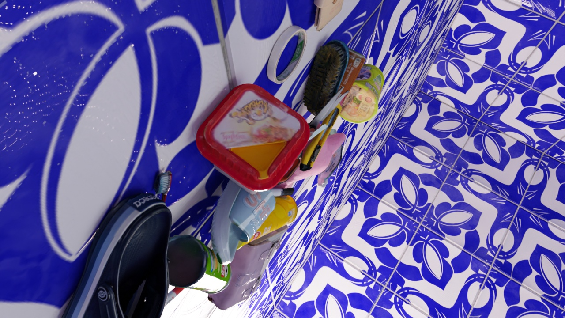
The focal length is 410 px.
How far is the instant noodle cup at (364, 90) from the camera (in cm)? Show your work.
Edge pixels: (379, 68), (349, 122)
Real size across the view ≈ 14.7 cm
Size in pixels = √((379 - 349)² + (122 - 68)²) = 62 px
Depth = focal length · real size / size in pixels = 410 · 14.7 / 62 = 97.2 cm
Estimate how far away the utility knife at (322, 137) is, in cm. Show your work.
Edge pixels: (338, 103), (301, 170)
Real size across the view ≈ 15.0 cm
Size in pixels = √((338 - 301)² + (170 - 103)²) = 77 px
Depth = focal length · real size / size in pixels = 410 · 15.0 / 77 = 79.9 cm
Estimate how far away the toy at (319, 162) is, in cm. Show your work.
Edge pixels: (289, 187), (345, 134)
Real size across the view ≈ 16.3 cm
Size in pixels = √((345 - 289)² + (187 - 134)²) = 77 px
Depth = focal length · real size / size in pixels = 410 · 16.3 / 77 = 86.8 cm
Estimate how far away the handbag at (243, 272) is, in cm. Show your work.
Edge pixels: (275, 230), (224, 309)
Real size across the view ≈ 20.9 cm
Size in pixels = √((275 - 224)² + (309 - 230)²) = 94 px
Depth = focal length · real size / size in pixels = 410 · 20.9 / 94 = 91.2 cm
